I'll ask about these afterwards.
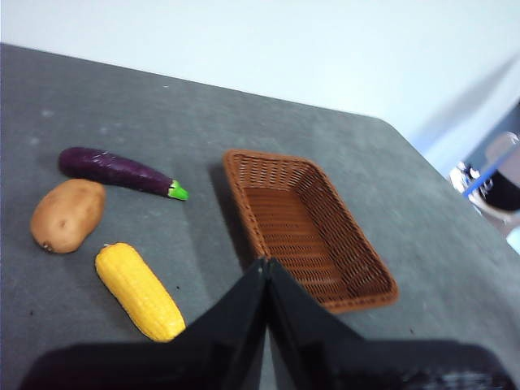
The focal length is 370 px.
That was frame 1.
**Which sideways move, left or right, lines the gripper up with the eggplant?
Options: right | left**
left

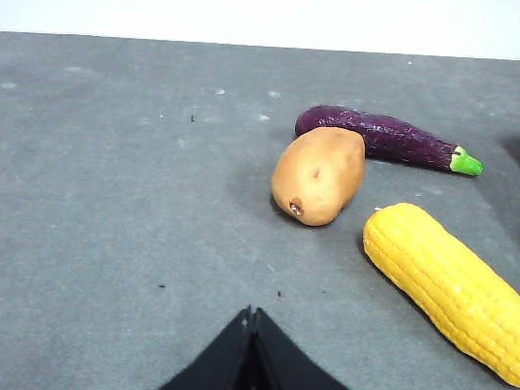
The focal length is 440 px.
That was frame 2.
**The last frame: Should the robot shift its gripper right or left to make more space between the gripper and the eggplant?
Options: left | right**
left

